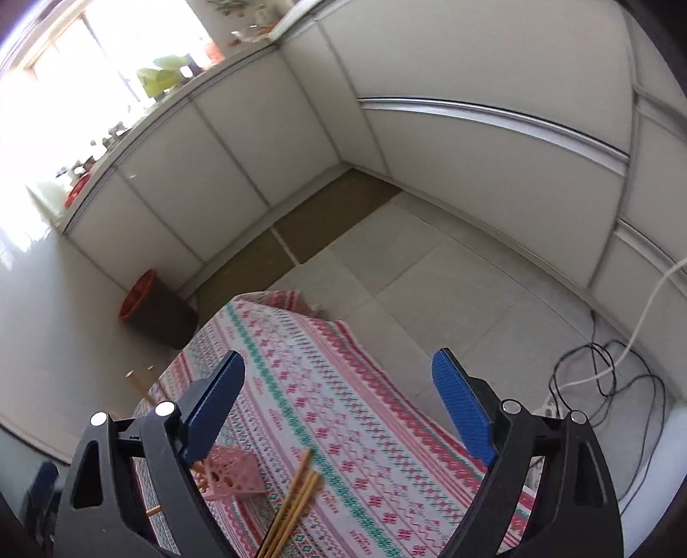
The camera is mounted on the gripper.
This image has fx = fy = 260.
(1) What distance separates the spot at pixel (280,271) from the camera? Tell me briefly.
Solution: That's 38.3 in.
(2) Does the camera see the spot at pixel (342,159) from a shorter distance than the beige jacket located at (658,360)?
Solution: I don't see any beige jacket in this image.
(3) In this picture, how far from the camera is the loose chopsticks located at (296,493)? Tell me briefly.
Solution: Around 10.2 in.
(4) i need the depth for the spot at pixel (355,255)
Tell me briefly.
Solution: About 33.7 in.
